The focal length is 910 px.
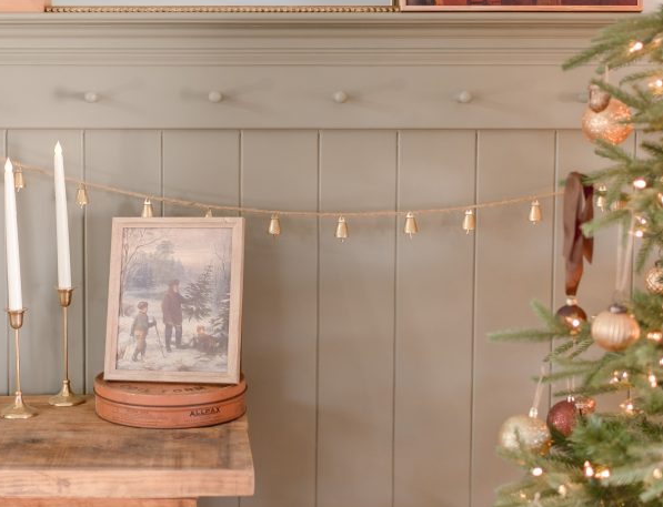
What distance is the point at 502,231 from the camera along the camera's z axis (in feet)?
5.35

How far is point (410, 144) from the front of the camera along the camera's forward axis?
1.59 m

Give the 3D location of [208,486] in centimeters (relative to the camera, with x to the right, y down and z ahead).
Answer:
(-17, 31, 123)

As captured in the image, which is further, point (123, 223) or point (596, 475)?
point (123, 223)

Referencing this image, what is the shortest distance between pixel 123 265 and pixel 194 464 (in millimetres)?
381

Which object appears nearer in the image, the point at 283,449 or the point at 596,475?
the point at 596,475

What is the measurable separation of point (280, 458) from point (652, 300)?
0.76 metres

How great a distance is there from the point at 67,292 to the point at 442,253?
651 millimetres

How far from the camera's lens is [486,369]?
5.42 ft

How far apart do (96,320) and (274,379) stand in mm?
334

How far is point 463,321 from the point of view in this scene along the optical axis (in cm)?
164

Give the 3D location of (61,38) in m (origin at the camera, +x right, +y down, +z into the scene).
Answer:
(-0.46, -0.37, 1.50)

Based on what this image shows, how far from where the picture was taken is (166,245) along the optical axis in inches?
57.9

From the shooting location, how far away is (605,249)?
1662mm

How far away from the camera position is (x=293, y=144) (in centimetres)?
158

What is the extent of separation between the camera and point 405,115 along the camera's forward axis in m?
1.58

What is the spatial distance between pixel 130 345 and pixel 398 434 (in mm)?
513

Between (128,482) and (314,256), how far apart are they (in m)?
0.54

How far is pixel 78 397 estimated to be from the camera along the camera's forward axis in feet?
5.01

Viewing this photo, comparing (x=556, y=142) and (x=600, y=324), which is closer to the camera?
(x=600, y=324)

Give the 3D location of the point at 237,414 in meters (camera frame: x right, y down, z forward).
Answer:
(-0.15, 0.25, 1.42)
